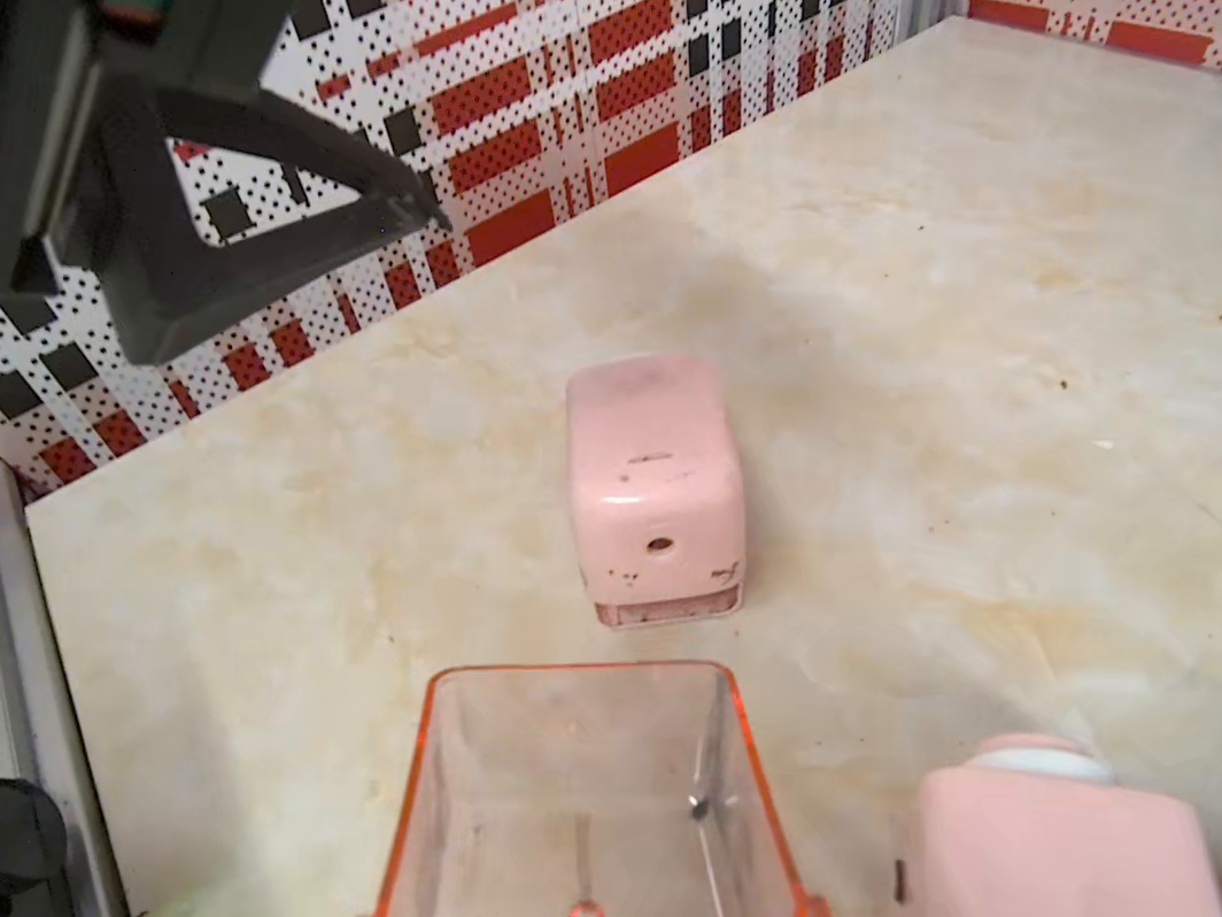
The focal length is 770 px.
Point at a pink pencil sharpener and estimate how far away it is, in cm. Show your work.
Location: (658, 486)
Edge pixels: (571, 498), (742, 481)
Apparent span = √((742 − 571)² + (498 − 481)²) = 172 px
Physical span ≈ 5.2 cm
Depth = focal length × physical span / apparent span = 770 × 5.2 / 172 = 23.3 cm
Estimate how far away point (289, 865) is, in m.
0.260
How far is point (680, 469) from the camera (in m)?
0.234
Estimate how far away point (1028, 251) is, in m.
0.404
